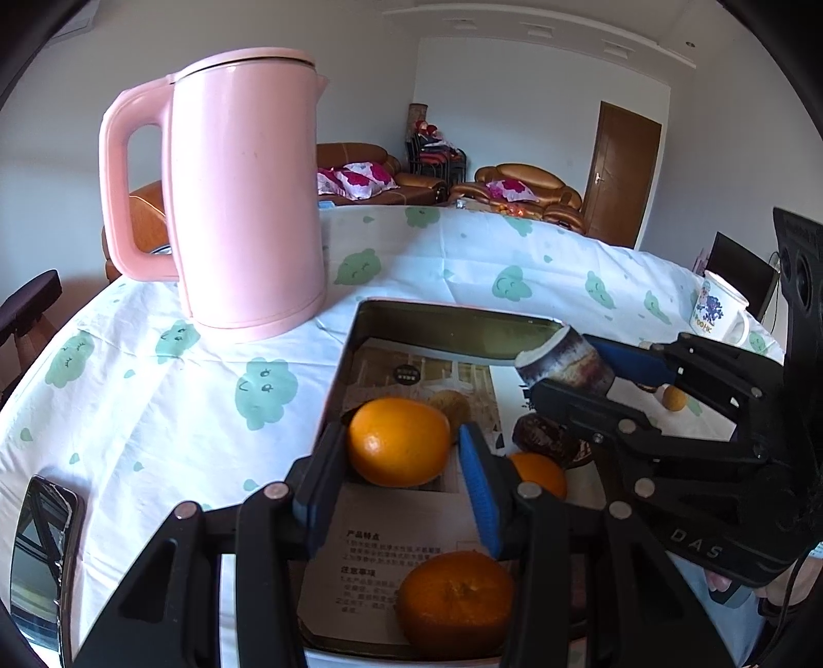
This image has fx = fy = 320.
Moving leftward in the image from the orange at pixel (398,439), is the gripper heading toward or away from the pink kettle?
Toward
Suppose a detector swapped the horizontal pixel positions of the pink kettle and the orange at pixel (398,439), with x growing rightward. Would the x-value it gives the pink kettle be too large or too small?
Too large
